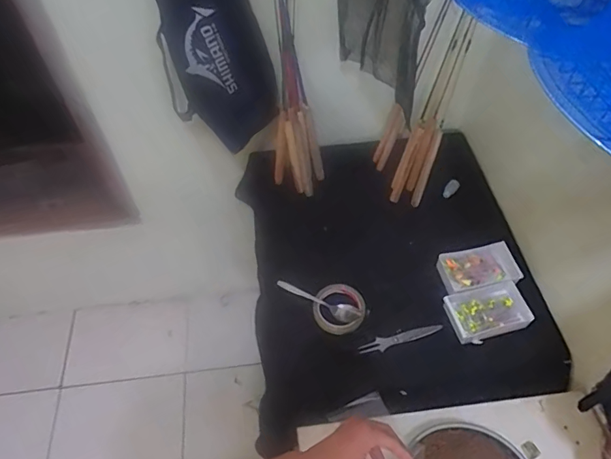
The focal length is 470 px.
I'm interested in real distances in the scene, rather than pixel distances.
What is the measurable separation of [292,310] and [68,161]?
2.494ft

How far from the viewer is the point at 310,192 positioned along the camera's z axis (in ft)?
3.493

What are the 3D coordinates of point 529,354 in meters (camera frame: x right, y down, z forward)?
(0.395, 0.220, 0.828)

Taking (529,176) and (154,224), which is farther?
(154,224)

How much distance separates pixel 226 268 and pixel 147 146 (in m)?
0.751

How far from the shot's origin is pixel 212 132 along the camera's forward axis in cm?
104.3

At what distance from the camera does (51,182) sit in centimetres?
126.7

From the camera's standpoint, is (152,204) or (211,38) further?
(152,204)

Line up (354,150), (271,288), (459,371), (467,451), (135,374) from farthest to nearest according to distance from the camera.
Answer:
(135,374) → (354,150) → (271,288) → (459,371) → (467,451)

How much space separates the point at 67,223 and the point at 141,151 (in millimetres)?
384

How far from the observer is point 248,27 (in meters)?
0.882

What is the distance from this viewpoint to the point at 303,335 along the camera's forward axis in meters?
0.870

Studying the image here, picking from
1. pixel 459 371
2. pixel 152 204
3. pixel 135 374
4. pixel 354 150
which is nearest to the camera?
pixel 459 371

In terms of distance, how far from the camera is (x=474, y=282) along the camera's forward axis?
2.968 ft

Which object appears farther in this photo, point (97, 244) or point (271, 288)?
point (97, 244)

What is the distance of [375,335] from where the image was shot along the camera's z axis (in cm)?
85.7

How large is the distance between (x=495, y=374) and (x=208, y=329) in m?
1.022

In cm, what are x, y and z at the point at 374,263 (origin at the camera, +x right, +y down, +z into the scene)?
(14.9, 7.4, 100.9)

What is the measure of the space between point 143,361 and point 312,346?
35.03 inches

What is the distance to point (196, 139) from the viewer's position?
3.515 ft

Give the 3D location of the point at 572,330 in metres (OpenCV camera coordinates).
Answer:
(0.470, 0.178, 0.827)

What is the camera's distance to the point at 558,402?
789 millimetres

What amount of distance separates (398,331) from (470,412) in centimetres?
17.7
